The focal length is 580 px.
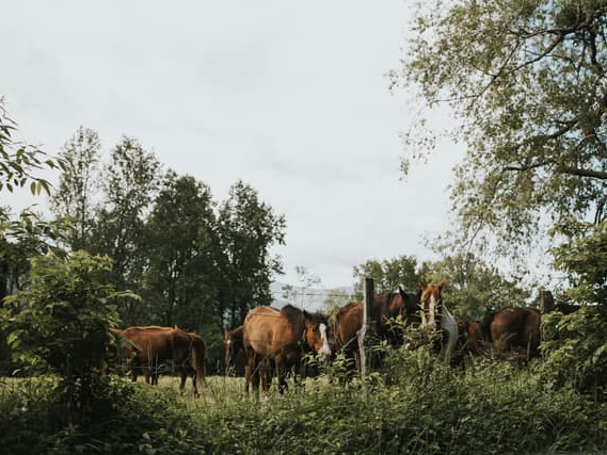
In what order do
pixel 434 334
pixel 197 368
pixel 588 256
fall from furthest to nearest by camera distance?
pixel 197 368
pixel 588 256
pixel 434 334

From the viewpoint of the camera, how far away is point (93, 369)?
5.36m

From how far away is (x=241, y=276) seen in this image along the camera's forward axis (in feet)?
144

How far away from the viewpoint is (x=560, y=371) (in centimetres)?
855

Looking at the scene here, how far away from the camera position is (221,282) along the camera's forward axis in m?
41.7

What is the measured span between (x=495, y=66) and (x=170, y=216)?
2699 cm

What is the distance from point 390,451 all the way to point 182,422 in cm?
204

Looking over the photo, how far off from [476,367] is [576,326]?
5.52 ft

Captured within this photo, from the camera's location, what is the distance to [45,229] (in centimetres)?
483

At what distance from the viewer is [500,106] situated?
18.0 m

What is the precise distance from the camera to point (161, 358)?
13.8 meters

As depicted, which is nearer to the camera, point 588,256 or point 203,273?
point 588,256

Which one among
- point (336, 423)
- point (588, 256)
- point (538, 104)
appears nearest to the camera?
point (336, 423)

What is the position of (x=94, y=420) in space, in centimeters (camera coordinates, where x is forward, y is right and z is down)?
(509, -184, 169)

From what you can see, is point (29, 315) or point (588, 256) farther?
point (588, 256)

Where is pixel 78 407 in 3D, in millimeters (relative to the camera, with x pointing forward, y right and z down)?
(5129, -1991, 1594)

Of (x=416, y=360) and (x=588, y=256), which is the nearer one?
(x=416, y=360)

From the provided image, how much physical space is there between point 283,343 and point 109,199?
91.4 feet

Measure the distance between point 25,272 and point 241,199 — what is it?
4201 centimetres

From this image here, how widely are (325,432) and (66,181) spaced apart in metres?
31.4

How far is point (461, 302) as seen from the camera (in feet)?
61.2

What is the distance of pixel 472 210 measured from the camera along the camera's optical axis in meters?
17.6

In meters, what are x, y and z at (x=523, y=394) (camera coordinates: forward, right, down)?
(7.61, 2.85, 2.18)
